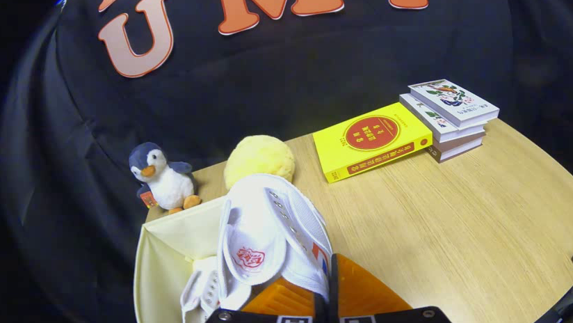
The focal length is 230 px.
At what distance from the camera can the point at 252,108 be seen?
715 millimetres

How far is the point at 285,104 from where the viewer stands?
70.8 centimetres

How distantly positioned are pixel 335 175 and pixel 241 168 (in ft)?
0.659

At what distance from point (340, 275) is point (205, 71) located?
70.3cm

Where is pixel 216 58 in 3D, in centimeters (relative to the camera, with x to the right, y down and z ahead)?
(-22.2, -34.7, 59.9)

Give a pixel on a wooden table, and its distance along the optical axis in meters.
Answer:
[464,230], 0.292 meters

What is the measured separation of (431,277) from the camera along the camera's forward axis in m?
0.255

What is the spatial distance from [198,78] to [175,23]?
0.756 ft

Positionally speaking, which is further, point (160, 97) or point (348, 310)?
point (160, 97)

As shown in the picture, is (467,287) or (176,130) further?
(176,130)

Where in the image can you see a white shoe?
(277,238)

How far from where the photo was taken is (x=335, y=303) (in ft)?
0.270

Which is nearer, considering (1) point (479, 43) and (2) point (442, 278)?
(2) point (442, 278)

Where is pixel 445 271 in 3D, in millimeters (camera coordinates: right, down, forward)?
(238, 202, 251)

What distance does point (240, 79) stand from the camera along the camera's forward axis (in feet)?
2.126

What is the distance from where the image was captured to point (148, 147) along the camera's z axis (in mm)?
495

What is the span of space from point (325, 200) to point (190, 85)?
0.574 m

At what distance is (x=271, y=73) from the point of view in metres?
0.640

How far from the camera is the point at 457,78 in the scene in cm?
63.6

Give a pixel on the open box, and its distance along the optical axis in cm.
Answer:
[158,265], 30.7 cm
